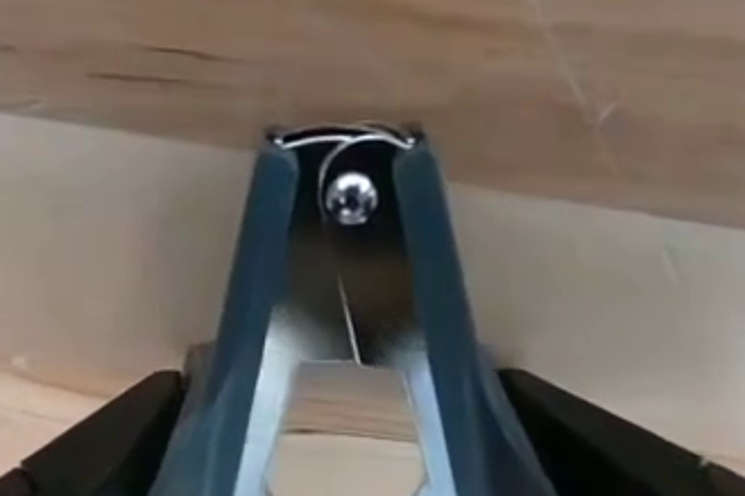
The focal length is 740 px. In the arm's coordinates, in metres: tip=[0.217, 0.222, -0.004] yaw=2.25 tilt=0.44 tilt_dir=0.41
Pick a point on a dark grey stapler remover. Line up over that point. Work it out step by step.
Dark grey stapler remover: at (338, 295)
Where the gripper would land: (350, 399)
Gap right in the picture ~ -0.002 m
Gap up in the picture ~ 0.029 m
Picture right, in the arm's axes = (cos(yaw), sin(yaw)) = (cos(2.25), sin(2.25)) = (-0.628, 0.778)
Picture up, in the arm's axes = (-sin(yaw), cos(yaw)) = (-0.778, -0.628)
Move = gap right * picture right + gap up * picture up = -0.002 * (-0.628, 0.778) + 0.029 * (-0.778, -0.628) = (-0.021, -0.020) m
New position = tip + move = (0.217, 0.222) + (-0.021, -0.020) = (0.196, 0.202) m
Length of the move = sqrt((-0.021)**2 + (-0.020)**2) = 0.029 m
Lined up before the move (within 0.02 m)? 0.029 >= 0.02, so no
